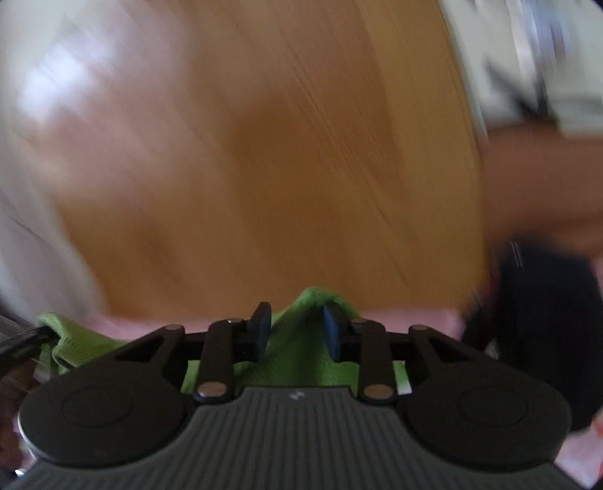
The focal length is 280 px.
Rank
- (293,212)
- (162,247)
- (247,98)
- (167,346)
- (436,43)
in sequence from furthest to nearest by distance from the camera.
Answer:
(162,247)
(293,212)
(247,98)
(436,43)
(167,346)

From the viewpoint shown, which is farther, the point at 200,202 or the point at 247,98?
the point at 200,202

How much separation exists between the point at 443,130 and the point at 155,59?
0.43 m

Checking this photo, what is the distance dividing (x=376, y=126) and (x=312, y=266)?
0.775 ft

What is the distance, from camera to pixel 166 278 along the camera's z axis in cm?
56.4

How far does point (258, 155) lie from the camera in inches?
15.22

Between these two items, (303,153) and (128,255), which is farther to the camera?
(128,255)

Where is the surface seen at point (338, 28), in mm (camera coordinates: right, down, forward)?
(61, -268, 275)

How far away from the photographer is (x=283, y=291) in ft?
1.63

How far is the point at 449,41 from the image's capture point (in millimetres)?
244

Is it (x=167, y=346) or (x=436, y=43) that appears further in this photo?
(x=436, y=43)

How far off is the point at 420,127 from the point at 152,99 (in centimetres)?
39.6

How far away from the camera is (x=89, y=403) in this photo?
0.141 feet

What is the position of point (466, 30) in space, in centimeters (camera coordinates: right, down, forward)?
(22.2, -26.8, 22.5)

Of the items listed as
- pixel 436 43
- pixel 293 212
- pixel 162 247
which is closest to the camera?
pixel 436 43

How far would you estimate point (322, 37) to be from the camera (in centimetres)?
28.6

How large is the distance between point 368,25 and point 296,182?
0.24 metres

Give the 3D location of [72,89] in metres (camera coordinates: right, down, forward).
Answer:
(-0.435, -0.307, 0.375)

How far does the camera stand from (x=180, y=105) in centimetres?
36.7

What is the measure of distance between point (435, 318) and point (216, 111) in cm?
43.3

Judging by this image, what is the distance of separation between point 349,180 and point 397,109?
0.12 metres

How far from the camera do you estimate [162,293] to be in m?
0.59

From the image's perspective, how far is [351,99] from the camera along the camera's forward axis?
0.32 meters
